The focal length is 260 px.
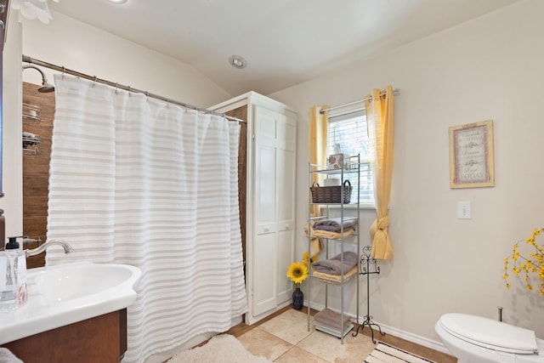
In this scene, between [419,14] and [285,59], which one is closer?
[419,14]

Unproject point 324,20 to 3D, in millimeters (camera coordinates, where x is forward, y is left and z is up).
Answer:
(2066, -410, 1262)

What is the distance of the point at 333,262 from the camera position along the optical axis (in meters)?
2.21

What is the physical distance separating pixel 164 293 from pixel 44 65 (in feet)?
5.12

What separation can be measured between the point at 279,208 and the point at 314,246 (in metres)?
0.50

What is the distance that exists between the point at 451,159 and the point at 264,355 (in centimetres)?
199

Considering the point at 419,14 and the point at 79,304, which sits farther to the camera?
the point at 419,14

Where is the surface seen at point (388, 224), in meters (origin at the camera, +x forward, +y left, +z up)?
(2.20, -0.98, -0.36)

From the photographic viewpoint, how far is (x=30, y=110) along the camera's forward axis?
1.60m

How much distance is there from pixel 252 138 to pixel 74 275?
1.65 meters

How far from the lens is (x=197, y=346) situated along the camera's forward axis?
2062mm

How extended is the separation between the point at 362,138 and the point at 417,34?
90cm

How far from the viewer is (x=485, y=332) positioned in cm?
140

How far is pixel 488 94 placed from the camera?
1800 mm

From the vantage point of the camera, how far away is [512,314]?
1.68 meters

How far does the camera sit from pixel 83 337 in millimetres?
835

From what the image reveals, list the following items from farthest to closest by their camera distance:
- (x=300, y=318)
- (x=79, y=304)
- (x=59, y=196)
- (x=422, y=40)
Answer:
(x=300, y=318), (x=422, y=40), (x=59, y=196), (x=79, y=304)

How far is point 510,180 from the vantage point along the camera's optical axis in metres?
1.71

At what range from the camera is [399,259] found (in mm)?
2158

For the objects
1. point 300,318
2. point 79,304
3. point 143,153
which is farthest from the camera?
point 300,318

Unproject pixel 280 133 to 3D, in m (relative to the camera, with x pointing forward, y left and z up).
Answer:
(2.68, -0.08, 0.49)

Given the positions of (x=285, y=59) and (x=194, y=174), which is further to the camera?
(x=285, y=59)

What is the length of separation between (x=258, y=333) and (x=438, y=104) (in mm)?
2347
